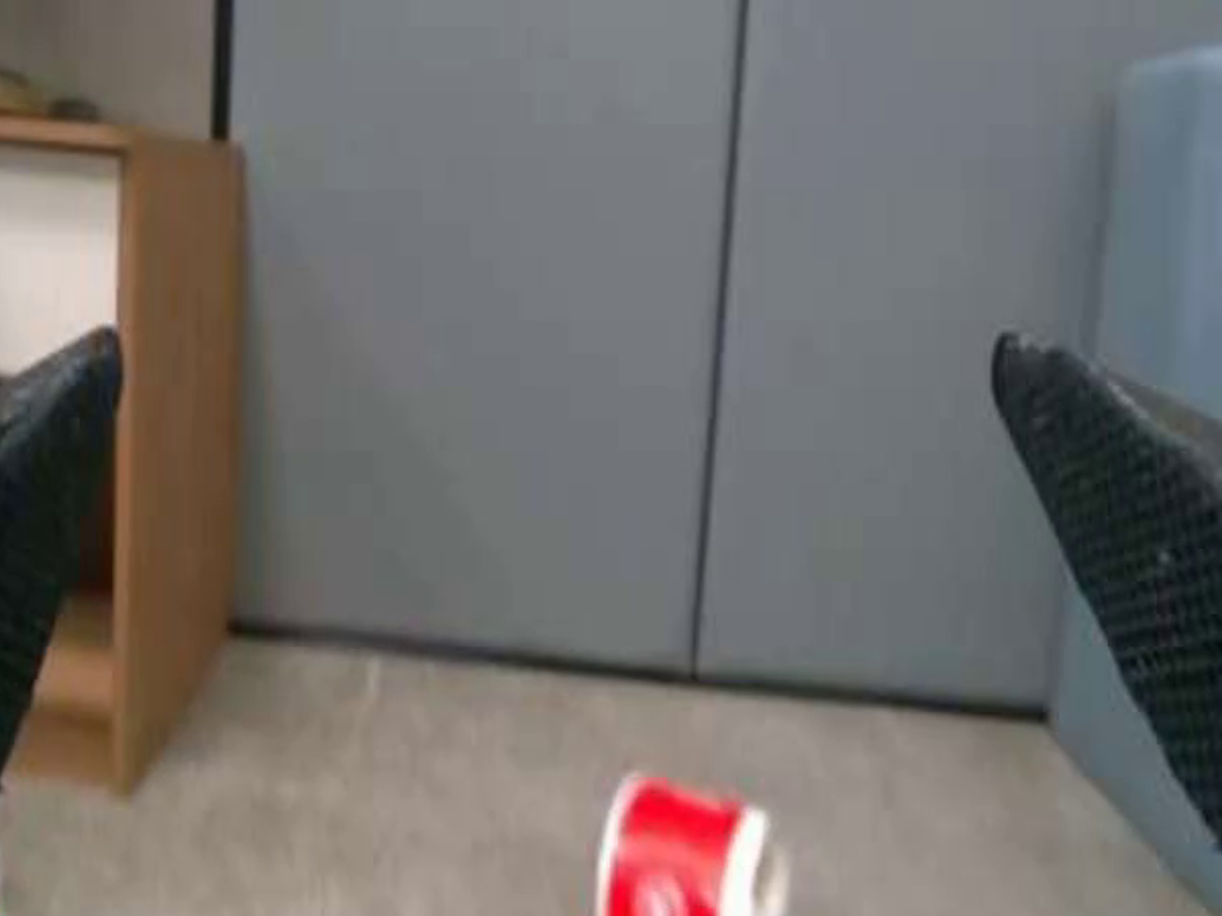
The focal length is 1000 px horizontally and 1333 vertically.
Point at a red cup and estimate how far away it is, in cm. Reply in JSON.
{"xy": [692, 874], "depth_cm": 68.3}
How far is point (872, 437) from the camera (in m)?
1.078
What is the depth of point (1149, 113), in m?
0.986
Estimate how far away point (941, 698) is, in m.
1.103
